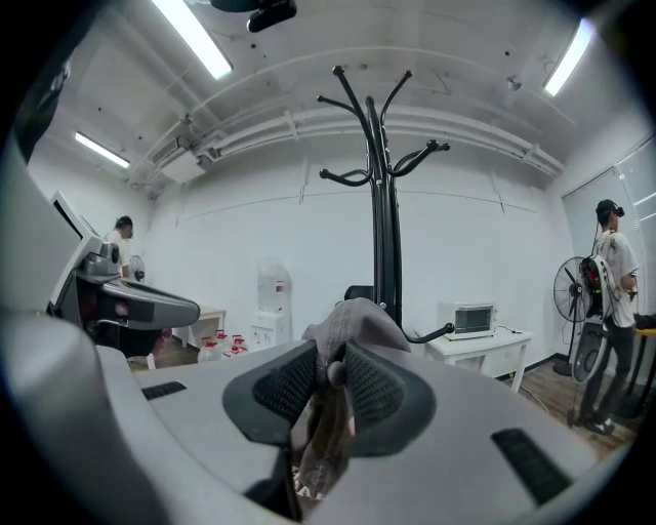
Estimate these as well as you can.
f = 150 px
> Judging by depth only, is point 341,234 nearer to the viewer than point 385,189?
No.
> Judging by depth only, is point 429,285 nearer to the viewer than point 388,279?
No.
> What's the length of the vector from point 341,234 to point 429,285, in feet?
3.5
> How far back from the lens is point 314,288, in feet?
5.3
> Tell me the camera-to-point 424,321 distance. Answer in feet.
4.5
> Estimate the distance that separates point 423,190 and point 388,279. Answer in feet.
6.0
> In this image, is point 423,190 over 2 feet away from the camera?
Yes.
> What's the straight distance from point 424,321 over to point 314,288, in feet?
3.9
